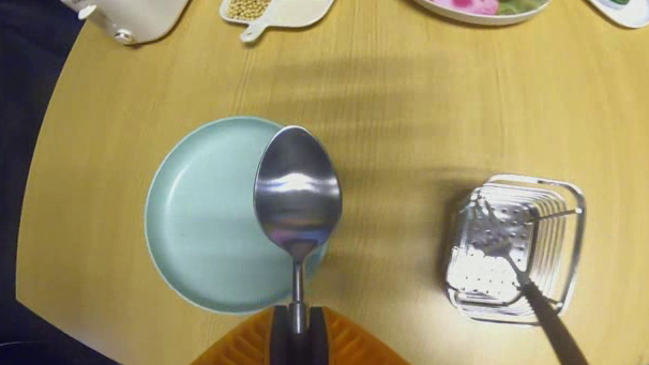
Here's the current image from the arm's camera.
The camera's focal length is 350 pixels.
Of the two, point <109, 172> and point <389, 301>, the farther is point <109, 172>.
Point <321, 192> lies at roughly 14 centimetres from the camera.
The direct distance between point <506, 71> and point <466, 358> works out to 30 centimetres.
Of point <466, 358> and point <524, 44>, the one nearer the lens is point <466, 358>.
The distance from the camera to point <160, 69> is 42 centimetres.
